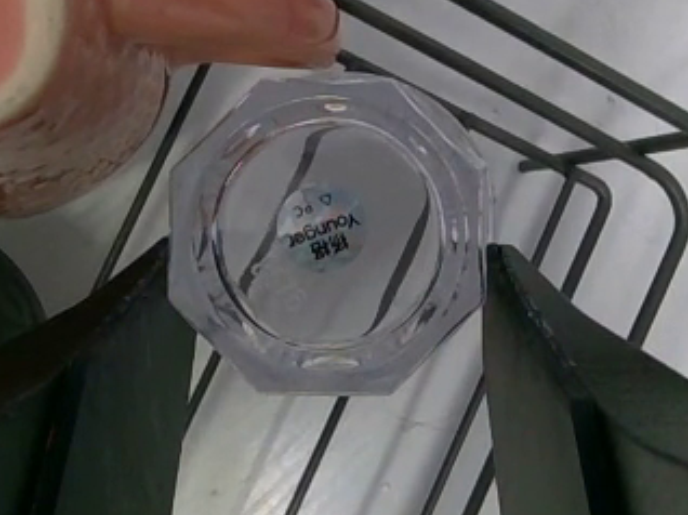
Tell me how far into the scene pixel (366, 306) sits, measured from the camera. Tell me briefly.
12.6 centimeters, roughly.
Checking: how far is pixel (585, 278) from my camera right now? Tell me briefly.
Roughly 23.3 centimeters from the viewpoint.
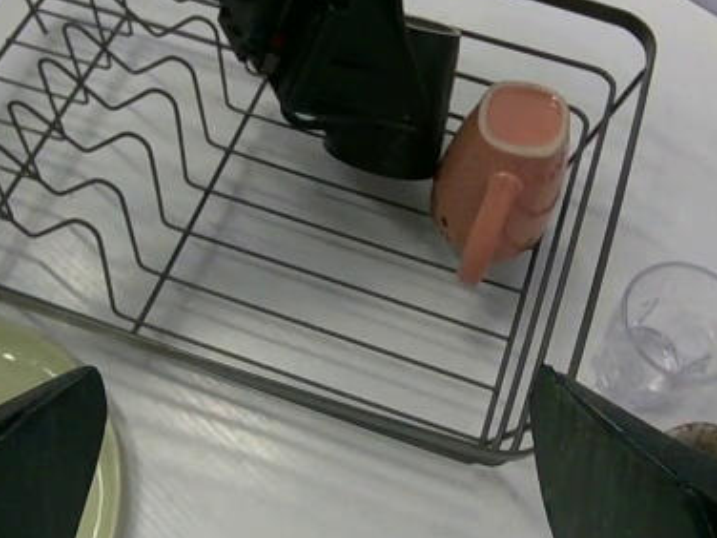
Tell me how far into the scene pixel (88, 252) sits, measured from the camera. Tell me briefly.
43.9 centimeters, roughly.
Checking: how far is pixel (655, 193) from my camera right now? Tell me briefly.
Roughly 48.1 centimeters from the viewpoint.
